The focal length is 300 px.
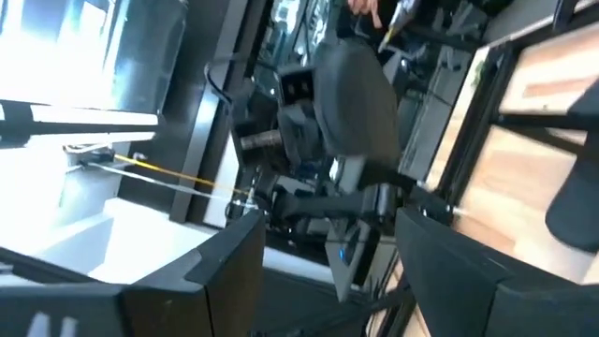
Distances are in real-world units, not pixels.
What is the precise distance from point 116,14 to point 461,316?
2.836 m

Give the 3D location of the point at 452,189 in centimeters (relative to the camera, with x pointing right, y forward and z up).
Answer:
(29.5, 60.7, -4.1)

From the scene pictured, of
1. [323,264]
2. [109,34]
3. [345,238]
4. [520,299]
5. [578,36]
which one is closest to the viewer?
[520,299]

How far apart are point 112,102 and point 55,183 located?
0.944 meters

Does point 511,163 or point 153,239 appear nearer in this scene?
point 511,163

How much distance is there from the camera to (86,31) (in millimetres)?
2021

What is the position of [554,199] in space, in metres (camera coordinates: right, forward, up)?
(0.283, 0.342, -0.035)

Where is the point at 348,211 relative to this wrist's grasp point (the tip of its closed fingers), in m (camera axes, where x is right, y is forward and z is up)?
(0.081, 0.533, -0.070)

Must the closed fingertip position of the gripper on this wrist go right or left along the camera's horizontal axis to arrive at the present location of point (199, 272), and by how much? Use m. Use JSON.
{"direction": "left", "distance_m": 0.032}

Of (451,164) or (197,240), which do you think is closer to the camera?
(451,164)

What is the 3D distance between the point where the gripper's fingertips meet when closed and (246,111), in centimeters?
31.6

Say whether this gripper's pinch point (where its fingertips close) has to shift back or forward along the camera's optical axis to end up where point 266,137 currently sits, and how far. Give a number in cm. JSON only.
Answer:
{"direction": "forward", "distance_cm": 29.7}

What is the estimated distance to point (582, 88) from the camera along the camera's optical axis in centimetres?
39.3

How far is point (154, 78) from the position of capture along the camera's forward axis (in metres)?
3.146

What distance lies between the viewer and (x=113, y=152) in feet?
10.081

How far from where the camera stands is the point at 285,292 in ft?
10.933

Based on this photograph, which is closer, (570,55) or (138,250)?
(570,55)

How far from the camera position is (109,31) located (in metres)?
2.218

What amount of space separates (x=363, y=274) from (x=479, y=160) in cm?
54.2

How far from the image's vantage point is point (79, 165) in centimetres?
296.0

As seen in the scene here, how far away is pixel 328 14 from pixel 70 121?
3.048m

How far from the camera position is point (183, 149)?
11.774 feet

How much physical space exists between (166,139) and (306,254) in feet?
6.970

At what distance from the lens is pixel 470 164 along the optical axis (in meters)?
0.588

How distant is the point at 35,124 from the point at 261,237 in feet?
5.852

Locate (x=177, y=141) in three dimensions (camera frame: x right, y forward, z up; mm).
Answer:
(-1509, 3581, 324)

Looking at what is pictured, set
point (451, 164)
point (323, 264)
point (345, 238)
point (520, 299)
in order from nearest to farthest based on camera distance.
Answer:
point (520, 299) < point (451, 164) < point (345, 238) < point (323, 264)
